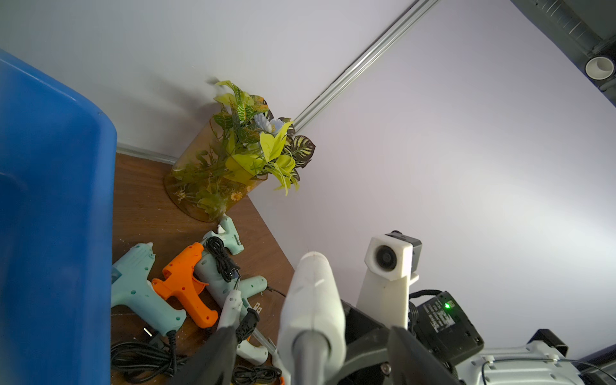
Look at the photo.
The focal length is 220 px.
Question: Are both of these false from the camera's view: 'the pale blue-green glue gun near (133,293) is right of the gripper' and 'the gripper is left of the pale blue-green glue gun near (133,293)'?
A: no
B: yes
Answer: B: yes

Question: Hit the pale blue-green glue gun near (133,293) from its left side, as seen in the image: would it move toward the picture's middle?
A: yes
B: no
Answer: A: yes

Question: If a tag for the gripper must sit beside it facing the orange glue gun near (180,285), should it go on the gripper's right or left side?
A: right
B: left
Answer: B: left

